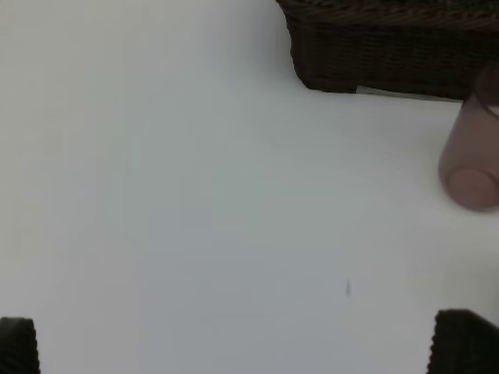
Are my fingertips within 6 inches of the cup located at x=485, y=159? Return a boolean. False
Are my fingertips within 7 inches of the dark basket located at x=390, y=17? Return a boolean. False
